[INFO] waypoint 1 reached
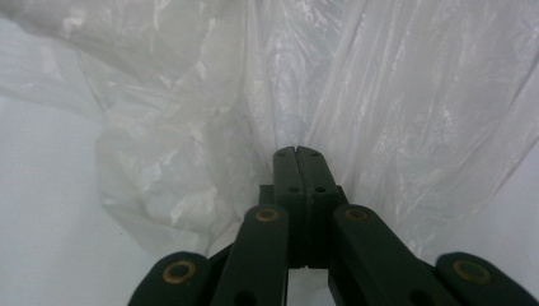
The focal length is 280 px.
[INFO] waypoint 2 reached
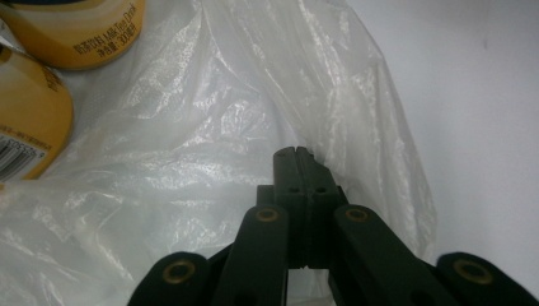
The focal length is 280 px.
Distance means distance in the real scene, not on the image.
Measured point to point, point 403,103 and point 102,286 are 12.4 cm apart.
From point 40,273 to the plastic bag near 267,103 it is 9.5 cm.
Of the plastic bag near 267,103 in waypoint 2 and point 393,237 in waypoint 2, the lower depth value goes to point 393,237 in waypoint 2.
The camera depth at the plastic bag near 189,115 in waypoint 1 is 13.2 cm.
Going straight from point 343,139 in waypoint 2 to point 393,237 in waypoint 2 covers 4.3 cm.
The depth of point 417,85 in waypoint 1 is 14.9 cm.
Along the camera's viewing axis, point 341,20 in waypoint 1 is 13.4 cm out.
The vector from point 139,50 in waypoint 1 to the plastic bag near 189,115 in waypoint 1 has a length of 4.0 cm.
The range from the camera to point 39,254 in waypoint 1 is 14.2 cm.
